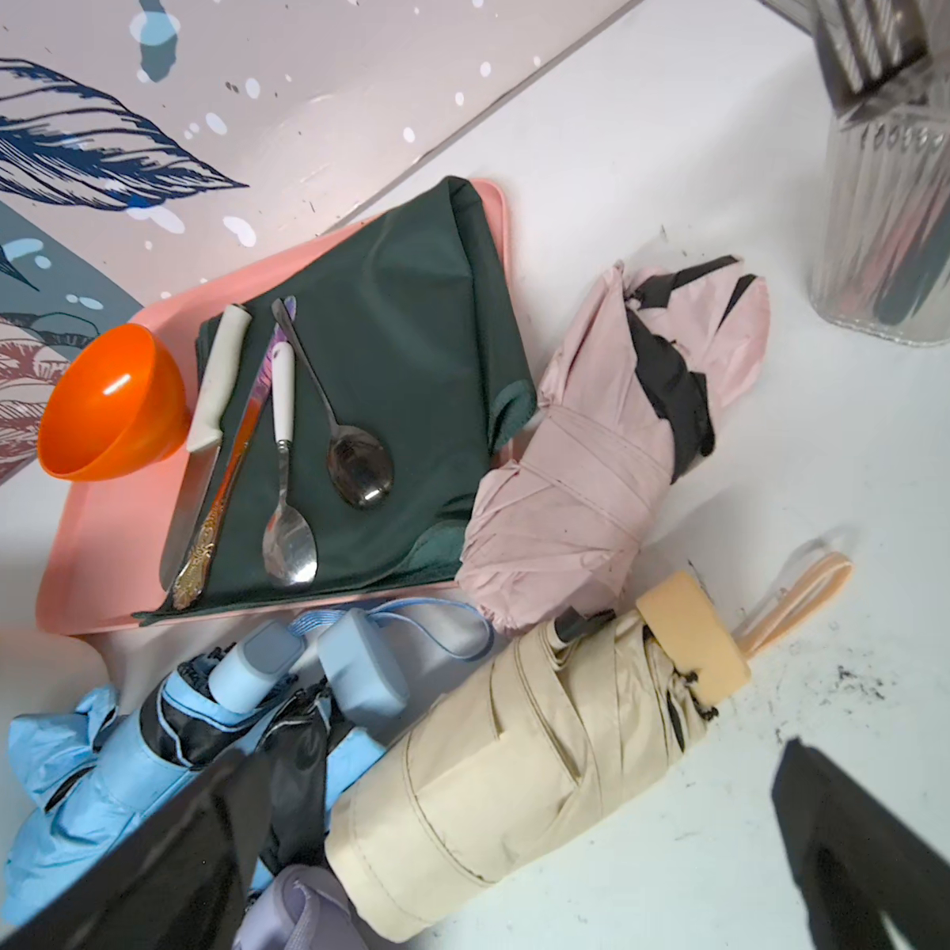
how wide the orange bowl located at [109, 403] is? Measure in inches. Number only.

4.6

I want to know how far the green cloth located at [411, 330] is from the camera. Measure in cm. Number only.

34.1

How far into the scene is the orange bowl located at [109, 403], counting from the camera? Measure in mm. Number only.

400

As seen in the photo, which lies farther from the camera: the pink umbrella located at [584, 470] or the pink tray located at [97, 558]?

pink tray

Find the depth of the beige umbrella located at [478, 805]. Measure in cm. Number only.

19.1

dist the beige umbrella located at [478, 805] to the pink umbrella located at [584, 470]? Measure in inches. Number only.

4.9

